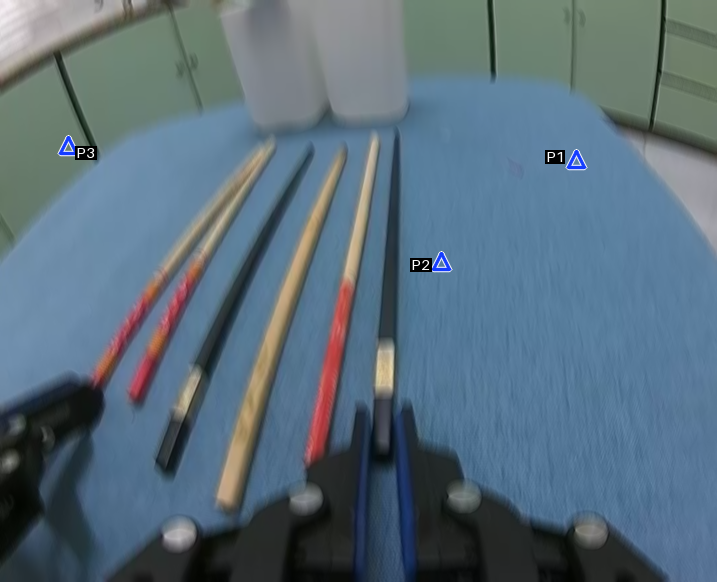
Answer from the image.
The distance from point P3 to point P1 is 60 inches.
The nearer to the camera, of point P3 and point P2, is point P2.
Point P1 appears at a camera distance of 9 inches.
